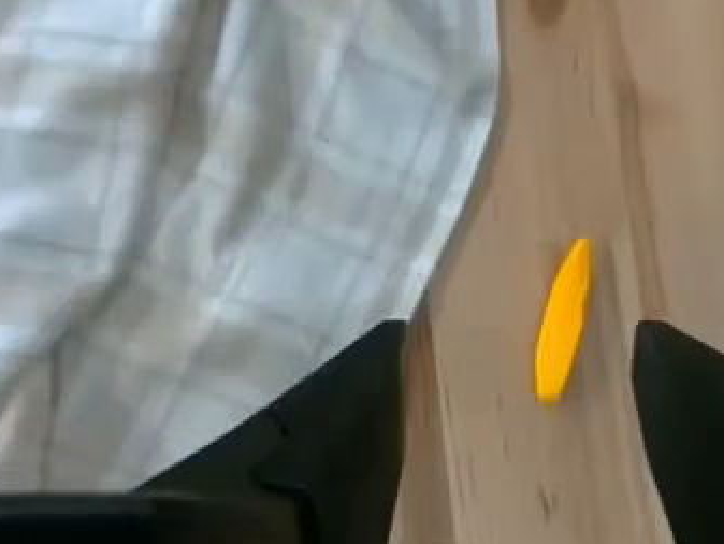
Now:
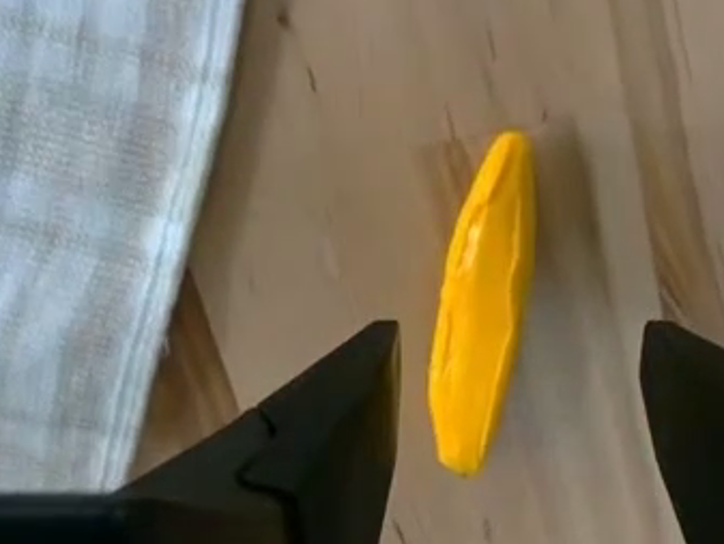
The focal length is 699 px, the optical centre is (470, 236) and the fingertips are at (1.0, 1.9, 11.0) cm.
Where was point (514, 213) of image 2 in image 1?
[583, 276]
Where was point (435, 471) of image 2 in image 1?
[533, 403]
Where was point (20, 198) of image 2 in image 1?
[359, 239]
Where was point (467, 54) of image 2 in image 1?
[562, 207]
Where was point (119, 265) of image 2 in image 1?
[398, 275]
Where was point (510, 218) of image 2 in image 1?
[581, 277]
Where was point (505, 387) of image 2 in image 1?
[574, 357]
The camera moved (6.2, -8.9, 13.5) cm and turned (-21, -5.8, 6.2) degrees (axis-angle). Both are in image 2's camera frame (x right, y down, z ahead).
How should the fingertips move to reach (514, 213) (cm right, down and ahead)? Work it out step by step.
Same point in image 1: (583, 276)
Lens distortion: small
Without the rotation = (583, 276) rotated by (21, 5.8, -6.2) degrees = (655, -7)
Disparity in y = -7 - 213 = -220 px
Pixels from centre = -7 - 236 = -243 px
Depth = (focal length × move down - pixels from centre × move ahead) / disparity = (699 × (-8.9) - (-243) × 13.5) / (-220) = (-6221.1 - (-3280.5)) / (-220) = -2940.6 / (-220) = 13.4 cm
Right of the camera = (x - centre x) × depth / focal length = (514 - 470) × 13.4 / 699 = 0.8 cm
Down from the camera = (y - centre y) × depth / focal length = (213 - 236) × 13.4 / 699 = -0.4 cm
Offset = (right, down, depth) - fingertips = (0.8, -0.4, 13.4) - (1.0, 1.9, 11.0) = (-0.2, -2.3, 2.4) cm
Between the fingers? no
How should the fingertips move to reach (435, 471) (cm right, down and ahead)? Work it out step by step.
Same point in image 1: (533, 403)
Lens distortion: small
Without the rotation = (533, 403) rotated by (21, 5.8, -6.2) degrees = (608, 132)
Disparity in y = 132 - 471 = -339 px
Pixels from centre = 132 - 236 = -104 px
Depth = (focal length × move down - pixels from centre × move ahead) / disparity = (699 × (-8.9) - (-104) × 13.5) / (-339) = (-6221.1 - (-1404)) / (-339) = -4817.1 / (-339) = 14.2 cm
Right of the camera = (x - centre x) × depth / focal length = (435 - 470) × 14.2 / 699 = -0.7 cm
Down from the camera = (y - centre y) × depth / focal length = (471 - 236) × 14.2 / 699 = 4.8 cm
Offset = (right, down, depth) - fingertips = (-0.7, 4.8, 14.2) - (1.0, 1.9, 11.0) = (-1.7, 2.9, 3.2) cm
Between the fingers? no
